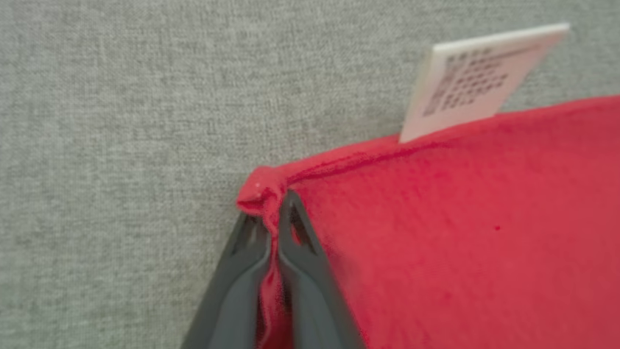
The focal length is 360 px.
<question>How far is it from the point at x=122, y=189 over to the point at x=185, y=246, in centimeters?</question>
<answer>2.2 centimeters</answer>
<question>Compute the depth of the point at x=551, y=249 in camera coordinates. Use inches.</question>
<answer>3.9 inches</answer>
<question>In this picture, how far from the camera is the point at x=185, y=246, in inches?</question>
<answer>3.3 inches</answer>
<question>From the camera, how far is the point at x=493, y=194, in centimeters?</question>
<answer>10.1 centimeters</answer>
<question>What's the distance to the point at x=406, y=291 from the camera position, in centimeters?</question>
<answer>8.9 centimeters</answer>
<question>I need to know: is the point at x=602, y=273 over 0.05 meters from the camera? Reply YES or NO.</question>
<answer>YES</answer>
